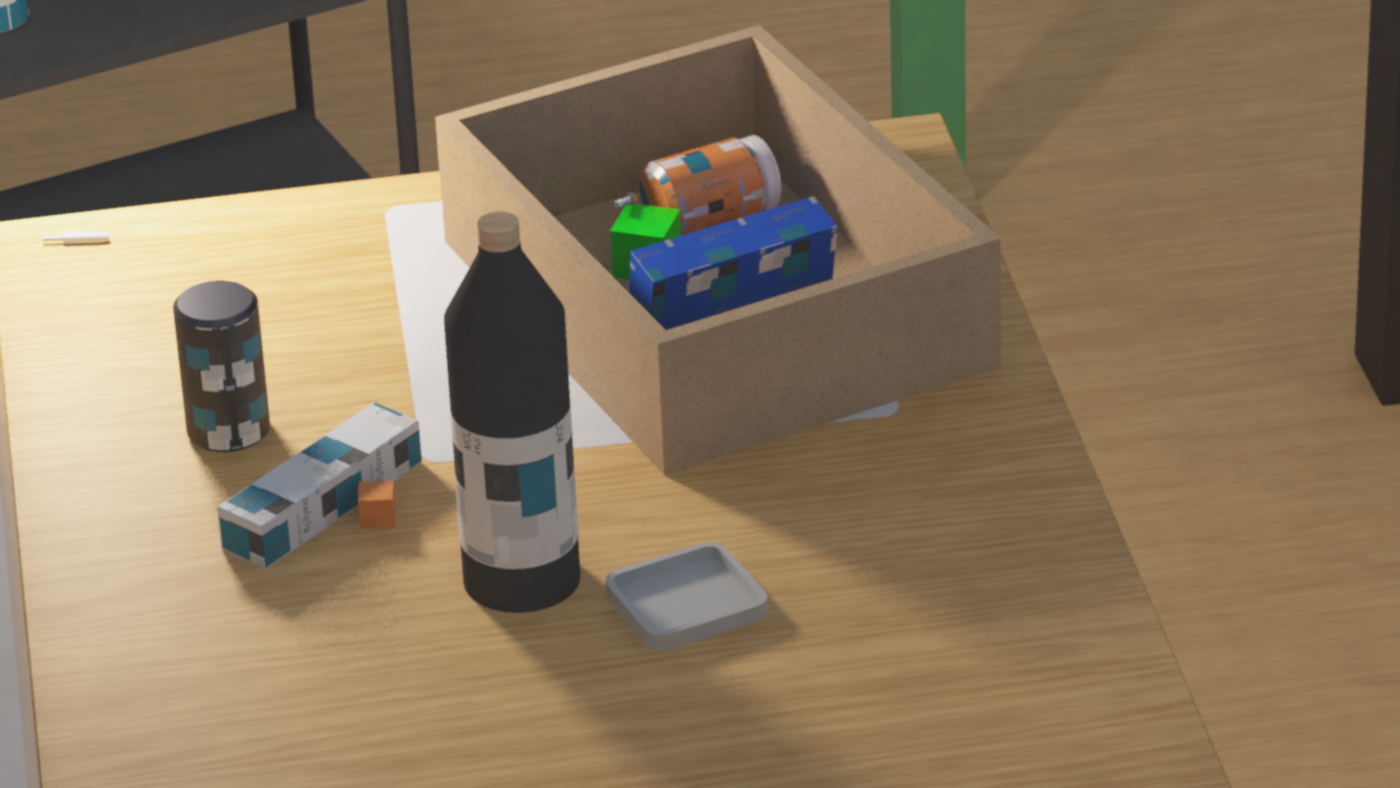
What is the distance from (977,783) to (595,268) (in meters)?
0.587

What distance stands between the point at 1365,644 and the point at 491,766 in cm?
187.9

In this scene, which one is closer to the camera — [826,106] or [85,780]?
[85,780]

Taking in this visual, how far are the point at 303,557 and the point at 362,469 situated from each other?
8.9 cm

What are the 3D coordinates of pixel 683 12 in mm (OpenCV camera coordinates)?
(-21, -497, 6320)

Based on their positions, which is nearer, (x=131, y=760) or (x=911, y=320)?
(x=131, y=760)

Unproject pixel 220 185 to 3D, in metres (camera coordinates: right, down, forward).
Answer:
(-0.530, -0.230, 5.362)

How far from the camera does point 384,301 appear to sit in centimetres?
396.0

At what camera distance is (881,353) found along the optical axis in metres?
3.778

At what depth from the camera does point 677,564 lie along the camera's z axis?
3.624 meters

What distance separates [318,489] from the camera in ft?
12.027

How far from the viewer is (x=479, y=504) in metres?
3.545

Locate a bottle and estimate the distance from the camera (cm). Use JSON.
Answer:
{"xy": [511, 428], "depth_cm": 349.9}

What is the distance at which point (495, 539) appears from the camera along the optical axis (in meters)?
3.556

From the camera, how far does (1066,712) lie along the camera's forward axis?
3.464 m

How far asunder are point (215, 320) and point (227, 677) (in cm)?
32.0

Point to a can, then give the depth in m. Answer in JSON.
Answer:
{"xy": [221, 365], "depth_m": 3.734}

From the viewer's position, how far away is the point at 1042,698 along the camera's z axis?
347.9 cm

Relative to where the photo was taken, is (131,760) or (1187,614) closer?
(131,760)
